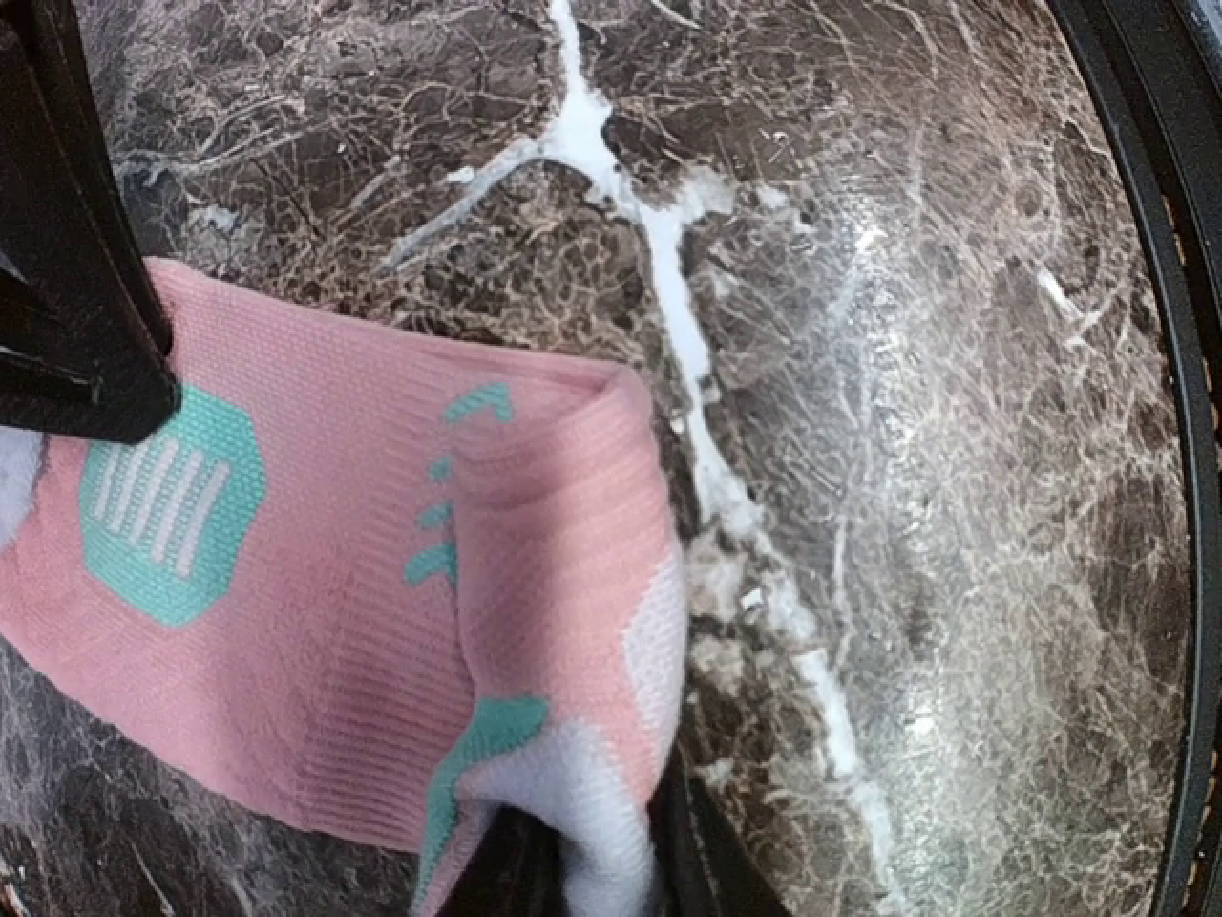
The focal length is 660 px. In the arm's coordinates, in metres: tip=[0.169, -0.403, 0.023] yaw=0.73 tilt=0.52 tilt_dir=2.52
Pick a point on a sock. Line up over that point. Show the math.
Sock: at (375, 593)
Going straight down, the gripper lands at: (610, 808)
Offset right in the picture ≈ -0.038 m
Offset up in the picture ≈ 0.034 m
Picture right, in the arm's axes = (cos(yaw), sin(yaw)) = (cos(0.73), sin(0.73)) = (0.745, 0.667)
Picture up, in the arm's axes = (-sin(yaw), cos(yaw)) = (-0.667, 0.745)
Move = offset right * picture right + offset up * picture up = -0.038 * (0.745, 0.667) + 0.034 * (-0.667, 0.745) = (-0.051, 0.000) m
New position = tip + move = (0.169, -0.403) + (-0.051, 0.000) = (0.118, -0.403) m
Distance to move = sqrt((-0.051)^2 + 0.000^2) = 0.051 m
Lined up before moving (within 0.02 m)? 0.051 >= 0.02, so no
